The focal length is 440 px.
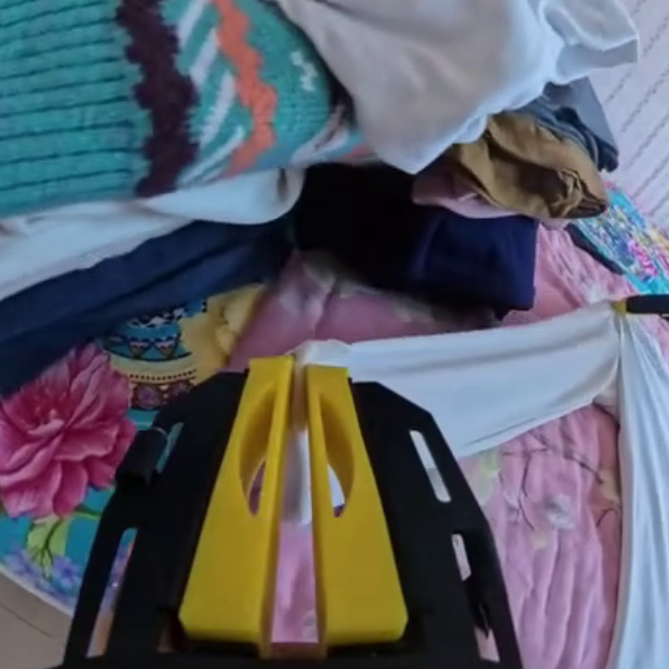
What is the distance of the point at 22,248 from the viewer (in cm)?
23.0

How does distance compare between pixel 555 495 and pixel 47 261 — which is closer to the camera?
pixel 47 261

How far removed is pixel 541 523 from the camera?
1.350ft

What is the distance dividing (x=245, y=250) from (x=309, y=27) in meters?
0.254

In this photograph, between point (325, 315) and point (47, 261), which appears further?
point (325, 315)

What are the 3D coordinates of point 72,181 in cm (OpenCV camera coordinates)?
(-11.2, -6.8, 16.2)

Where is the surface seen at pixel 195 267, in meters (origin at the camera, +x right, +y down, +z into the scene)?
(-0.127, -0.062, 0.387)

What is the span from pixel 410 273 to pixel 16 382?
0.373 meters

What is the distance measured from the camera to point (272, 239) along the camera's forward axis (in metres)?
0.468

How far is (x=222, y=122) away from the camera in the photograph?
19.1 centimetres

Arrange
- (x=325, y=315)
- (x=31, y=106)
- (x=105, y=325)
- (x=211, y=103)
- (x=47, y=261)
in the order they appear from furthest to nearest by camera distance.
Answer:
(x=325, y=315) > (x=105, y=325) > (x=47, y=261) > (x=211, y=103) > (x=31, y=106)

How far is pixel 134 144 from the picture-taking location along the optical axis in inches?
6.73

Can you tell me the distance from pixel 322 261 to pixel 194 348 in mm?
190

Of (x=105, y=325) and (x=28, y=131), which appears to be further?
(x=105, y=325)

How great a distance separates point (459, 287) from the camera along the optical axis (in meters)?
0.472

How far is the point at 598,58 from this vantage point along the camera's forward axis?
26.2 centimetres

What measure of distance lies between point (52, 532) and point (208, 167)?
287mm

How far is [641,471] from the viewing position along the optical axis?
52.0 cm

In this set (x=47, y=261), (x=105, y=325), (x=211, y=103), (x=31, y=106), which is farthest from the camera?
(x=105, y=325)

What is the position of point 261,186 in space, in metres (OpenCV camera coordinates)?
(-0.065, -0.133, 0.376)

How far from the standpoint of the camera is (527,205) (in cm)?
39.2

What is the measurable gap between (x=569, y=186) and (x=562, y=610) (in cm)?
42.0

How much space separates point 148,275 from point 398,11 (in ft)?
0.912
